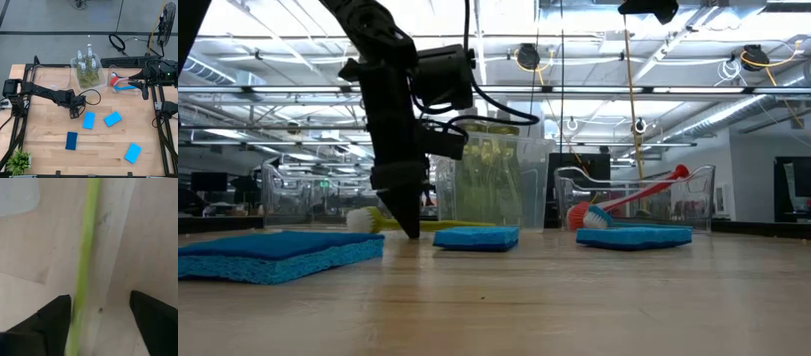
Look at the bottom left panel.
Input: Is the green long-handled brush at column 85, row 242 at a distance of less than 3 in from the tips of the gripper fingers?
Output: yes
